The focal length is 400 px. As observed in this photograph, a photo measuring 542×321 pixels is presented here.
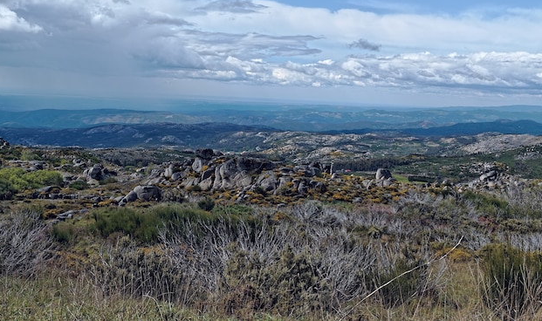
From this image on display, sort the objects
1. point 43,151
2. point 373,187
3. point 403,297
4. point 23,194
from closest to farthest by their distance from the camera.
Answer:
point 403,297, point 23,194, point 373,187, point 43,151

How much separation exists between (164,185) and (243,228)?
24868 millimetres

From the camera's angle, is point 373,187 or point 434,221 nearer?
point 434,221

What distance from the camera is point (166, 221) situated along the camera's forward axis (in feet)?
34.9

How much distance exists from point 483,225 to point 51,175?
101ft

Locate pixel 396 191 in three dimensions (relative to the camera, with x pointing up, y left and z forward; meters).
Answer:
(-2.40, -9.71, 31.06)

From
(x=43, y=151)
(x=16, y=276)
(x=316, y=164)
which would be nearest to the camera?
(x=16, y=276)

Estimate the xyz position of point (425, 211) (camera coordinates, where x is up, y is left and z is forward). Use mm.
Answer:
(-2704, -8168, 21262)

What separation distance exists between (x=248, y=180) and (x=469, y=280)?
23709mm

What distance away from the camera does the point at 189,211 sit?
1206cm

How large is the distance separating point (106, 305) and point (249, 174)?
26.9 meters

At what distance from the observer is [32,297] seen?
4.99 meters

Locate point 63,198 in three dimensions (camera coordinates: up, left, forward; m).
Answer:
(-2.33, 12.72, 24.60)

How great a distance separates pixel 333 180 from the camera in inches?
1416

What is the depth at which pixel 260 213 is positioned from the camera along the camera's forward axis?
49.2ft

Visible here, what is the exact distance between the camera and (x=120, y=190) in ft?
98.0

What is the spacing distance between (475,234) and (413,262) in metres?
8.84

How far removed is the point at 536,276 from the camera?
5.35m

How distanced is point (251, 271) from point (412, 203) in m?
19.4

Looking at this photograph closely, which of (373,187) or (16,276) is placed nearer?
(16,276)

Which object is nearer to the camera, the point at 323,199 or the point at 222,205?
the point at 222,205

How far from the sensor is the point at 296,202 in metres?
23.8

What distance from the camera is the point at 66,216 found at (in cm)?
1662
